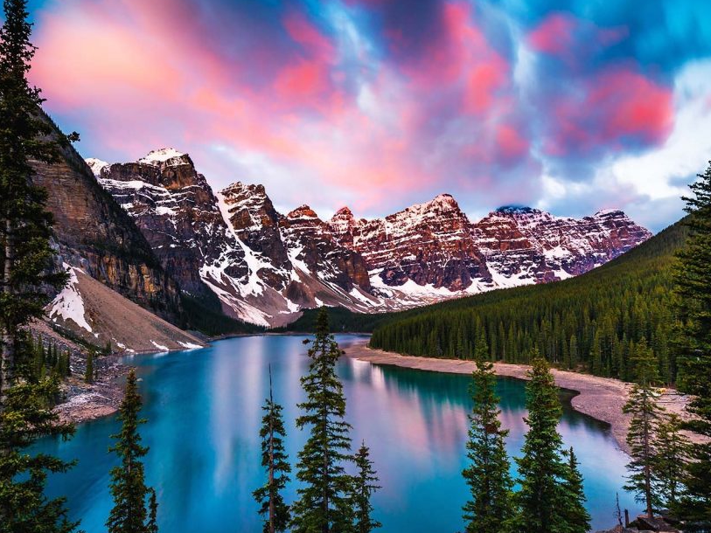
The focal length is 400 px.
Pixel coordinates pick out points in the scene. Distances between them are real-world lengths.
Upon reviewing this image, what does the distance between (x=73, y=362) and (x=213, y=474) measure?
54.8m

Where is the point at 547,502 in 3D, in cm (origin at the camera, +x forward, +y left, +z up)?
(1528, -715, -890)

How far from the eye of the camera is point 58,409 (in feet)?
142

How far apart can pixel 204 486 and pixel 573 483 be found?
28.0 m

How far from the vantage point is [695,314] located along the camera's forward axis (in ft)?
53.4

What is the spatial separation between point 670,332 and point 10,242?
23.5 metres

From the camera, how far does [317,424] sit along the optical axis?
17712 mm

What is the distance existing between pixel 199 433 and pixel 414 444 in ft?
80.2

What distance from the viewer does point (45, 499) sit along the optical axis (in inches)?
321

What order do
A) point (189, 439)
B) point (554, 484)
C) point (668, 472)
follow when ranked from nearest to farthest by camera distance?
point (554, 484)
point (668, 472)
point (189, 439)

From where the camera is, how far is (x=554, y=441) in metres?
15.5

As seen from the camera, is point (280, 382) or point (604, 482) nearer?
point (604, 482)

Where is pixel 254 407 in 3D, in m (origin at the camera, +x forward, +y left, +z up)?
(58.35, 15.40, -21.21)

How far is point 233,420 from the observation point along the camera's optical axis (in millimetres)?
50858

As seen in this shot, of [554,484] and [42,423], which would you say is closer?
[42,423]

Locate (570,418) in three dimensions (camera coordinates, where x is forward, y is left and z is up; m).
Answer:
(48.62, -25.32, -18.18)

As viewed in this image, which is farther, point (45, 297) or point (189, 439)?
point (189, 439)

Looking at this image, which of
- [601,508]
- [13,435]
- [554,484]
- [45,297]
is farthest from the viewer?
[601,508]

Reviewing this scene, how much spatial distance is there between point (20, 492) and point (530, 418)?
1588 centimetres

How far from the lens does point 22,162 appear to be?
32.4ft

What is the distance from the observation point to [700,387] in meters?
16.1

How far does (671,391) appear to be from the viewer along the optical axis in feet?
197

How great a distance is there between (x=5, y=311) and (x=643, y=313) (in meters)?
89.7
